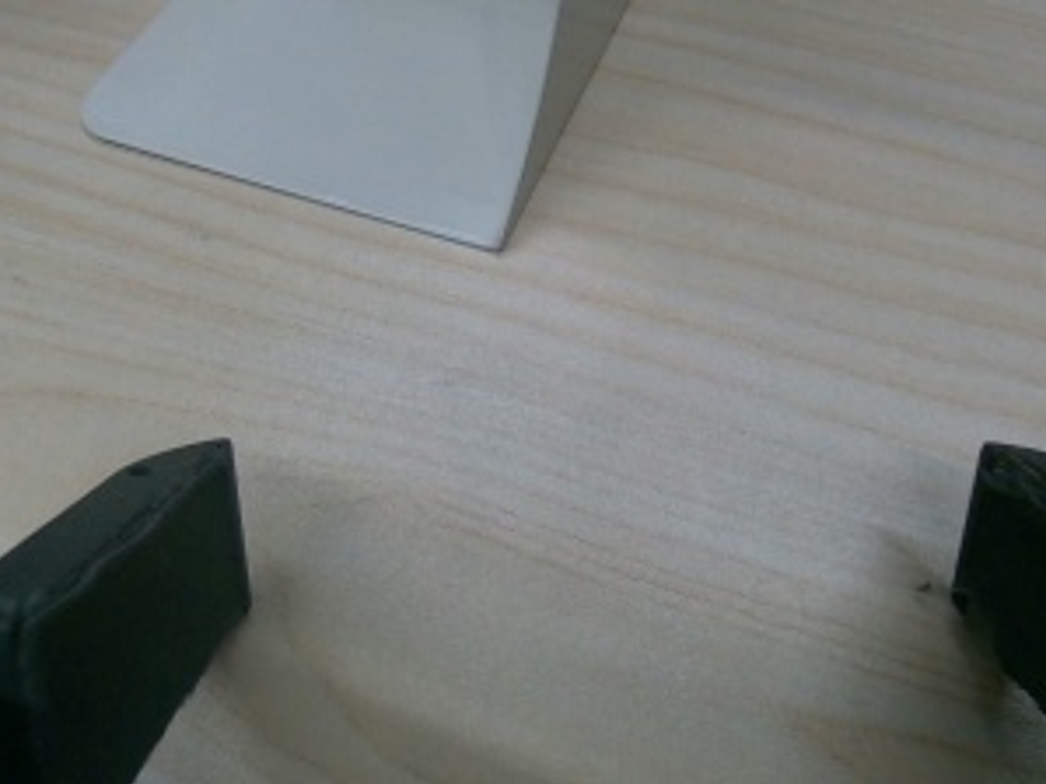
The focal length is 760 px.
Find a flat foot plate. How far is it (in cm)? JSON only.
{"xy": [348, 106], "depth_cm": 13.7}
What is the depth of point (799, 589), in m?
0.10
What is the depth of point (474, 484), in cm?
10.8
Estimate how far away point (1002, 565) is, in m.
0.08
